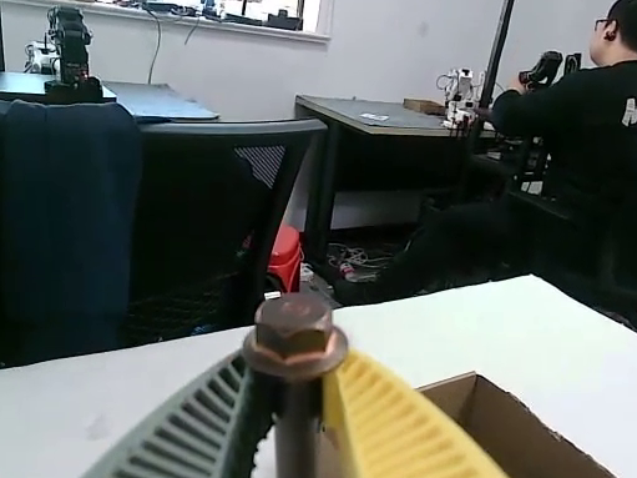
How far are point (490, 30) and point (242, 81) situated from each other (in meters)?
1.086

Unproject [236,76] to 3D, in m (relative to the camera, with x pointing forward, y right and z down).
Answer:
(1.932, -0.282, -0.556)

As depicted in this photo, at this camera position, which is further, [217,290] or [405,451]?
[217,290]

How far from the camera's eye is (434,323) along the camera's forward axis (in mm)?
606

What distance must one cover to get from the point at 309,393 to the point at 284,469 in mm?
25

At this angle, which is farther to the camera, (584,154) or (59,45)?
(584,154)

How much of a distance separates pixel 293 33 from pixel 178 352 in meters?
1.669

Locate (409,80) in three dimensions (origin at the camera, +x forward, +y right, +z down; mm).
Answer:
(2228, 362, -629)

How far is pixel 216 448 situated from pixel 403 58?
2247 mm

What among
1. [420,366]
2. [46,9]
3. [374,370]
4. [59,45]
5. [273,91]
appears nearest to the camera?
[374,370]

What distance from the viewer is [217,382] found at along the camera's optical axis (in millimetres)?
105

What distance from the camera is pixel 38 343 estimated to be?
19.77 inches

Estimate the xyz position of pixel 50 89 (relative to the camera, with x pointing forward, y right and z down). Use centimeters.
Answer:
(104.1, -49.1, -27.4)

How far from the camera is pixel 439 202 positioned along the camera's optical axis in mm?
2070

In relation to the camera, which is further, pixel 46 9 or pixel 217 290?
pixel 46 9

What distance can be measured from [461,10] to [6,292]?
2.152 m

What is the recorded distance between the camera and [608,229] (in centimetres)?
143.7

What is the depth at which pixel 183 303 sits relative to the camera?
2.498 feet

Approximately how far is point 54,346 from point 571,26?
2.541 metres

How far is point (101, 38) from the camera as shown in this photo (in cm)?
173.5

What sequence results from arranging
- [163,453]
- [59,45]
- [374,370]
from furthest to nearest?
[59,45], [374,370], [163,453]

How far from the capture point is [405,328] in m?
0.591

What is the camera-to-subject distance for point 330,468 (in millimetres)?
363
